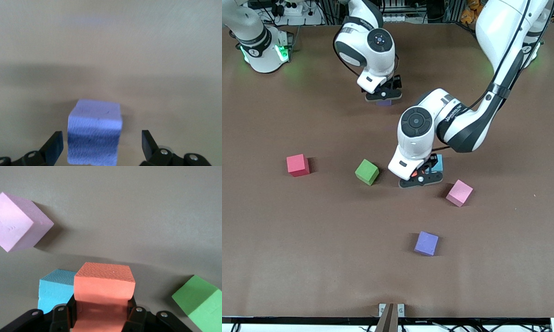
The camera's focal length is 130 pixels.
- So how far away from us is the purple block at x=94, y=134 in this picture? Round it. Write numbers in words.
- Fourteen centimetres
